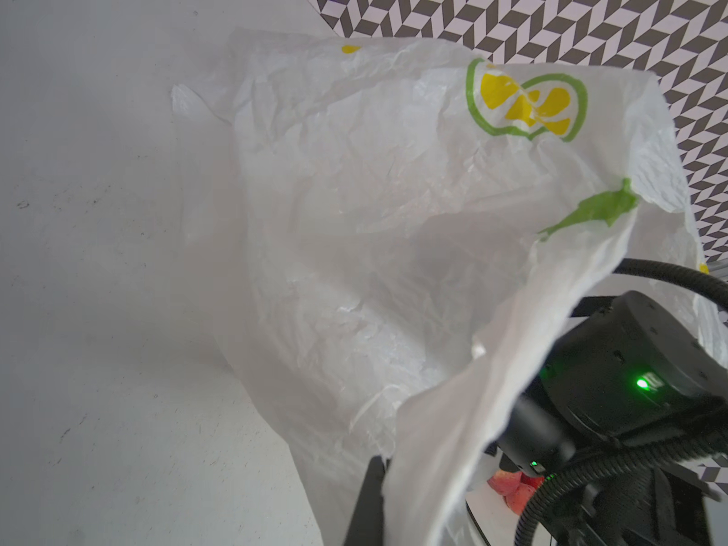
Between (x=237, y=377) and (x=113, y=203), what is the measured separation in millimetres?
134

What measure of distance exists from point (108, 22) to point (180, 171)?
0.116m

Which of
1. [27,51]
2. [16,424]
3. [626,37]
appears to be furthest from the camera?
[626,37]

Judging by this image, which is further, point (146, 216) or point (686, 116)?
point (686, 116)

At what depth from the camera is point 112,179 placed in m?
0.191

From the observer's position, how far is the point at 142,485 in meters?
0.166

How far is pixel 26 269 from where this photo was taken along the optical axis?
0.154 metres

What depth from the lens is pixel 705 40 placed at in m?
0.417

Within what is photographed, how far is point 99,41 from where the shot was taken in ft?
0.677

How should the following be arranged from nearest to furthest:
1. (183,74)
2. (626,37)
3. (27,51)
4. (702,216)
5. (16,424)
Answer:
(16,424) → (27,51) → (183,74) → (626,37) → (702,216)

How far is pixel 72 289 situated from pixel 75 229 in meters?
0.034

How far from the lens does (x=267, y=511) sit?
20.8cm

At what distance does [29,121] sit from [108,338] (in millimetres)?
128

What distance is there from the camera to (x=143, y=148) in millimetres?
207

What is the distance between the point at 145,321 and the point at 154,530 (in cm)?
10.8

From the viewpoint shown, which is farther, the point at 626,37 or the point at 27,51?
the point at 626,37

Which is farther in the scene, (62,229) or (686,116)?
(686,116)

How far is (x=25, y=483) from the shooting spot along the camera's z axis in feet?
0.452

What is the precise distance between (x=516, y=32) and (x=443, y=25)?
4.18 inches

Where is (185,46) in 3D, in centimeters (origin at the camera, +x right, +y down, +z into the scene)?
(-14.9, -17.7, 24.7)

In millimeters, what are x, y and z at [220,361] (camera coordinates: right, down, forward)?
(-100, 57, 208)

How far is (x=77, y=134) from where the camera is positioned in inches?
7.23

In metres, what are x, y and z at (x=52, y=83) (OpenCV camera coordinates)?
(-0.195, -0.111, 0.182)
